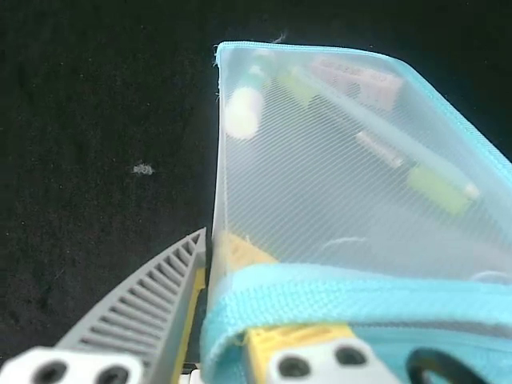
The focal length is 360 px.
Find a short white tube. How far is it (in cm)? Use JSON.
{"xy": [245, 111], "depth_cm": 24.0}
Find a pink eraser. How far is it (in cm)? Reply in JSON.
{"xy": [355, 81], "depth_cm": 24.9}
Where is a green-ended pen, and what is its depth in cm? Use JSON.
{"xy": [438, 192], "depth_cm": 22.1}
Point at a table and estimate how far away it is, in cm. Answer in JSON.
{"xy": [96, 120], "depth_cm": 26.1}
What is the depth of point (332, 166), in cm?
22.4
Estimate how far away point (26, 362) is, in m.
0.07
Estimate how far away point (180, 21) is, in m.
0.26
